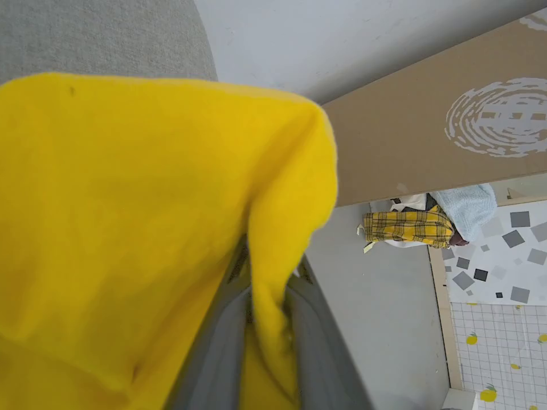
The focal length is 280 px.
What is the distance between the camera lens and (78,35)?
155mm

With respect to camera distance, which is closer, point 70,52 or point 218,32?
point 70,52

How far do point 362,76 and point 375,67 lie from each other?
33 millimetres

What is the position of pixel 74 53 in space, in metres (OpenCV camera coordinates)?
(-0.112, -0.085, 0.152)

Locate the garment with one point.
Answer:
[77, 216]

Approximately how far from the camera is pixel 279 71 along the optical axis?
20.65 inches

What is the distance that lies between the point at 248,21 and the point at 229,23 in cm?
2.7

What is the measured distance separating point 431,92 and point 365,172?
0.562 ft

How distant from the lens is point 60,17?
15.0cm

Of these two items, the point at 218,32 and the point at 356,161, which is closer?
the point at 218,32

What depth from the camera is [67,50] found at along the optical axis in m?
0.149

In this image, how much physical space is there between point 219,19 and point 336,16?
171 mm

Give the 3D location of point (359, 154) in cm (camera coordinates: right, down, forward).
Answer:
(16.7, -9.9, 54.6)

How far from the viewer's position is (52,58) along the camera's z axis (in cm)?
14.2

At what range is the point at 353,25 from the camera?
433 mm

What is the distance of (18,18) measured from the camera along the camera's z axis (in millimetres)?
133

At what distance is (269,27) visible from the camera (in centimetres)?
41.8

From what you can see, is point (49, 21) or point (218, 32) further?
point (218, 32)
